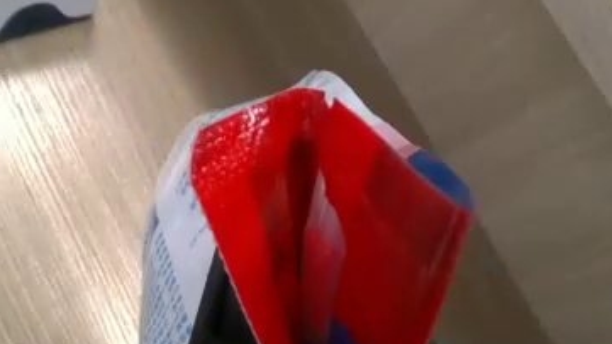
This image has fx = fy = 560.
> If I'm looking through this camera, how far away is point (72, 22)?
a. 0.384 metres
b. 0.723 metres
a.
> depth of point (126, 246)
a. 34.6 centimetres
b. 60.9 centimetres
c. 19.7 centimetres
a.
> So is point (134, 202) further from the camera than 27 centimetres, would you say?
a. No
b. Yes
b.
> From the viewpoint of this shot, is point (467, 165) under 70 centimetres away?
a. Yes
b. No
a.
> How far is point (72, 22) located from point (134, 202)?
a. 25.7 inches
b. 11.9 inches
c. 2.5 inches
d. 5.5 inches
d.
